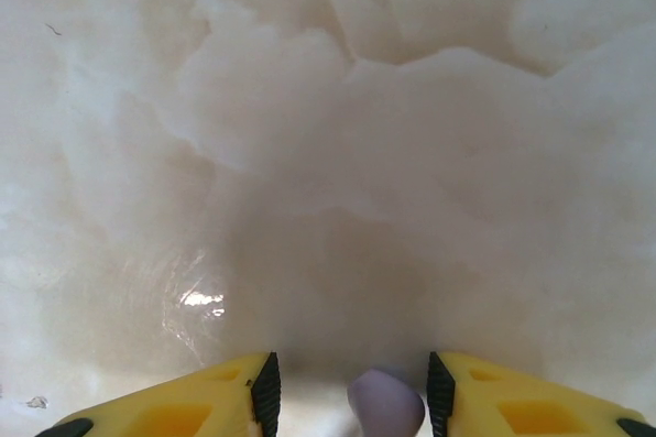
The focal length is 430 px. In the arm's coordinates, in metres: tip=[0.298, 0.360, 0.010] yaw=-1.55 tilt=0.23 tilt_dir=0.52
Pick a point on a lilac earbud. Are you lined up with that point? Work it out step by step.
Lilac earbud: pixel (390, 410)
Spot straight below the gripper: (355, 374)
Gap right in the image ≈ 0.008 m
Gap up in the image ≈ -0.005 m
Image right, in the arm's axes = (cos(yaw), sin(yaw)) = (cos(-1.55), sin(-1.55)) = (0.021, -1.000)
Image up, in the arm's axes = (-sin(yaw), cos(yaw)) = (1.000, 0.021)
Move = gap right × image right + gap up × image up = 0.008 × (0.021, -1.000) + (-0.005) × (1.000, 0.021) = (-0.005, -0.008) m
Target = tip + move = (0.298, 0.360) + (-0.005, -0.008) = (0.293, 0.352) m
Length of the move = √((-0.005)² + (-0.008)²) = 0.009 m
Lined up (within 0.02 m)? 0.009 < 0.02, so yes
